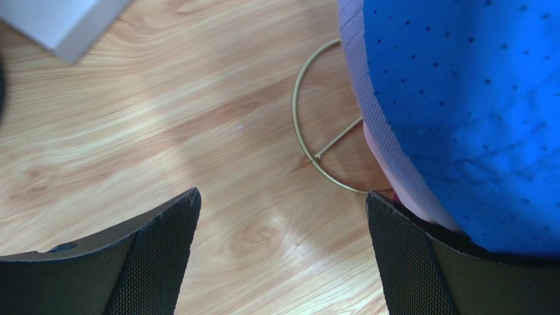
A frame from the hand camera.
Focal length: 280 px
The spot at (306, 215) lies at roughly twenty-four centimetres from the camera.
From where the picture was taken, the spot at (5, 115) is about nineteen centimetres away.
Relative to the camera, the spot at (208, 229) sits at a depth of twenty-two centimetres.
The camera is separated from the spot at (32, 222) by nineteen centimetres.
